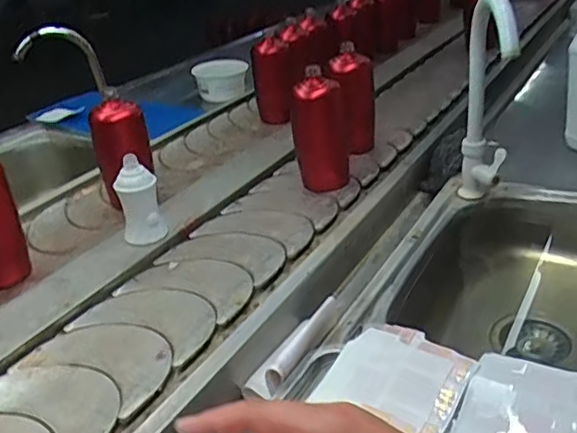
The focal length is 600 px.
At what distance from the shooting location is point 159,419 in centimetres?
54.4

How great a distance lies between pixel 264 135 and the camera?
1234 mm

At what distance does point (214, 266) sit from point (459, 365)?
352 millimetres

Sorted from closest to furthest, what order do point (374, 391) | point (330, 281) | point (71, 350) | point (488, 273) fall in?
point (374, 391), point (71, 350), point (330, 281), point (488, 273)

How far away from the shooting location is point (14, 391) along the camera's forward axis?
619mm

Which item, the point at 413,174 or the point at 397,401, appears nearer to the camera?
the point at 397,401

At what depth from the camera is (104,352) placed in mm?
655

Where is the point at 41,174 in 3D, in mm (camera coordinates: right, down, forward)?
(-598, -102, 1466)

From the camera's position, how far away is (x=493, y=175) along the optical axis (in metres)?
0.91

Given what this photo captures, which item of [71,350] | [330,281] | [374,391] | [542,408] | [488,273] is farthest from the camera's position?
[488,273]

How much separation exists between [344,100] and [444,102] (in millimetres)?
390

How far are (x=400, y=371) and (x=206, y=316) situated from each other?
0.763ft

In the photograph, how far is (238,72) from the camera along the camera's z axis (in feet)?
5.42

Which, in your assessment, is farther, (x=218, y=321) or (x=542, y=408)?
(x=218, y=321)

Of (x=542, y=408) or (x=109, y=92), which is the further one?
(x=109, y=92)

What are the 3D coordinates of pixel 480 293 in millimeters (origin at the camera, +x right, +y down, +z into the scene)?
(298, 120, 938)

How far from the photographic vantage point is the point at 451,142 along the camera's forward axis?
101.6 centimetres

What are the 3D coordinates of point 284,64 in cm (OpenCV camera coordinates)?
(-0.8, -32.0, 127.2)

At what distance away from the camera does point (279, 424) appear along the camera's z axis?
30.0cm

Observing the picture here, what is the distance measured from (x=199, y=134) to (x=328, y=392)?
2.758 ft

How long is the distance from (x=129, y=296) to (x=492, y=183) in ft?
1.83

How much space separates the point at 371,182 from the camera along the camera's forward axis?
99.9 cm

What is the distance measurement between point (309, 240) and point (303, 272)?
0.10m
